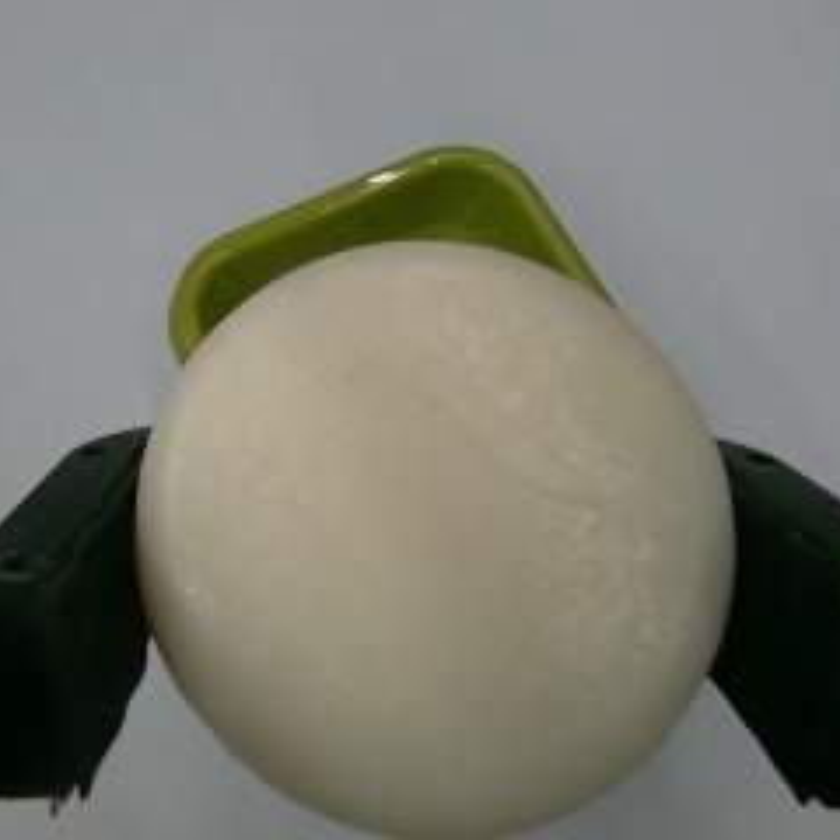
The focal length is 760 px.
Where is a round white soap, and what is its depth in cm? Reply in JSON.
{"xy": [435, 502], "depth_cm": 7.2}
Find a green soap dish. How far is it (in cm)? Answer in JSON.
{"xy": [456, 197], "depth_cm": 19.0}
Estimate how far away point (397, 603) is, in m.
0.070
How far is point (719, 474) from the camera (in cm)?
7.7
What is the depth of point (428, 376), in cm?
7.5
